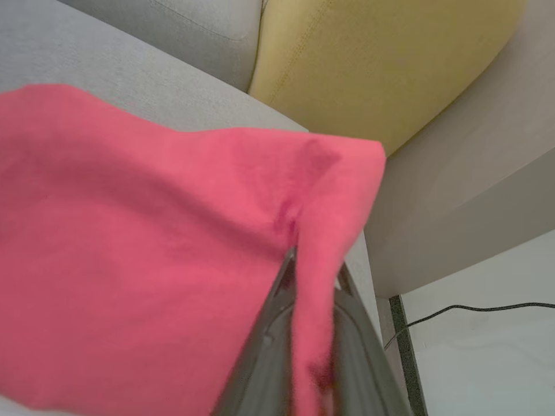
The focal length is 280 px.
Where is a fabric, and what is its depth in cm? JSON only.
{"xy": [369, 62], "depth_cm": 42.6}
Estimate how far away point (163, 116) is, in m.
0.260
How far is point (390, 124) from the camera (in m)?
0.519
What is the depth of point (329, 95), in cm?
46.9
